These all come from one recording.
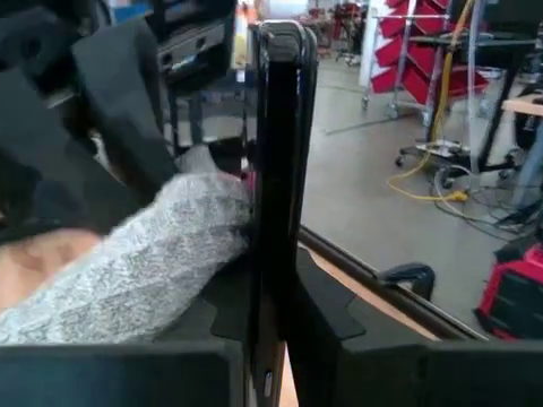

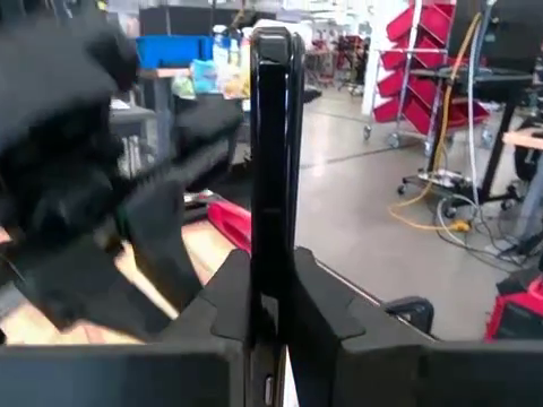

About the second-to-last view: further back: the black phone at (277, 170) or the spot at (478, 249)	the spot at (478, 249)
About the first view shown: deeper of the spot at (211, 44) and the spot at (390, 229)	the spot at (390, 229)
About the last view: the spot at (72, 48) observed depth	0.4 feet
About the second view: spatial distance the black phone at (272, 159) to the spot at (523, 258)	10.1 feet
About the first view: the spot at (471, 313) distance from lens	6.3 feet
